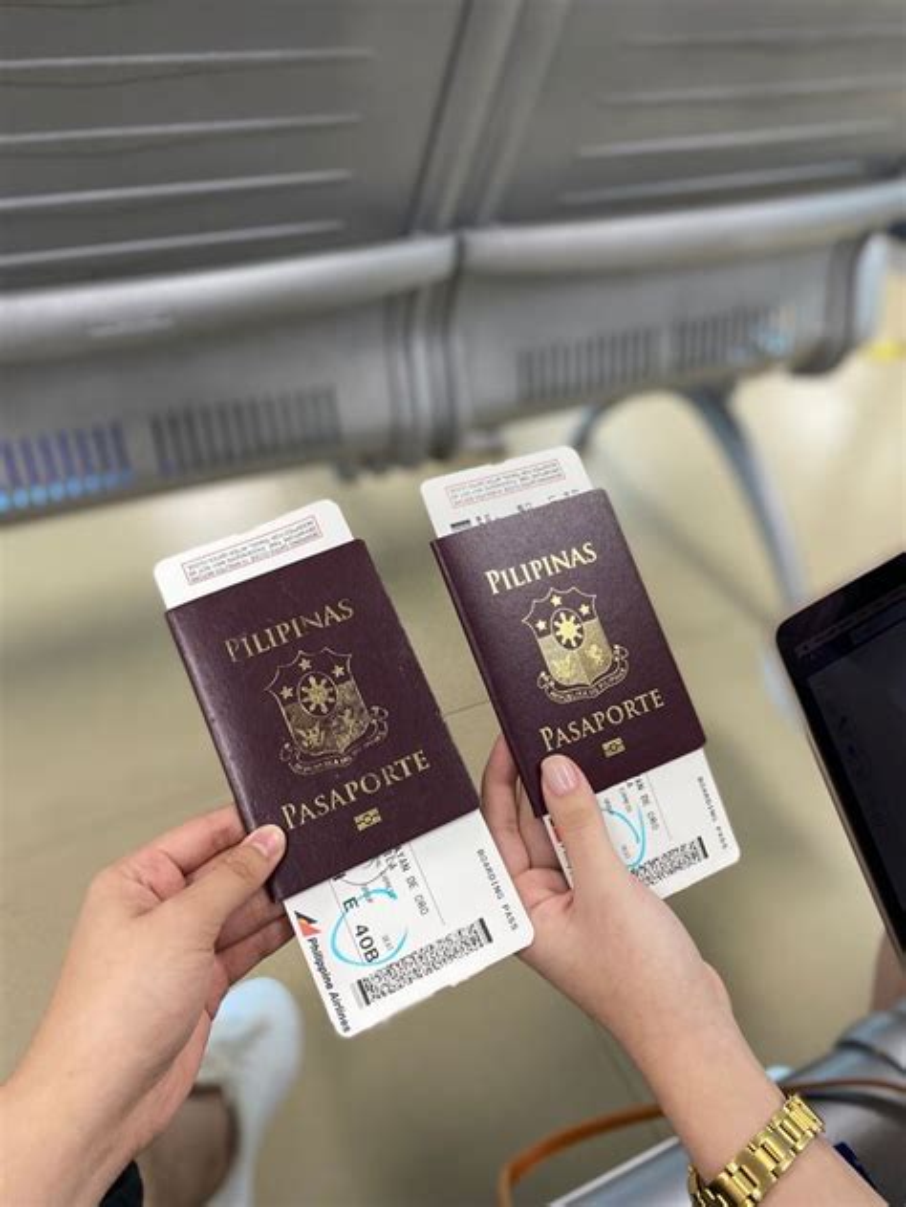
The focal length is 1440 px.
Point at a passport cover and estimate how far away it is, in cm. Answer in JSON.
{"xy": [320, 714], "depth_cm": 59.3}
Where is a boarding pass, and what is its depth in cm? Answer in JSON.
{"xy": [408, 882], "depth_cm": 59.1}
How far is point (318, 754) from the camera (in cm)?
58.9
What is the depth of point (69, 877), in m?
0.643
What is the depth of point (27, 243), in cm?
76.2
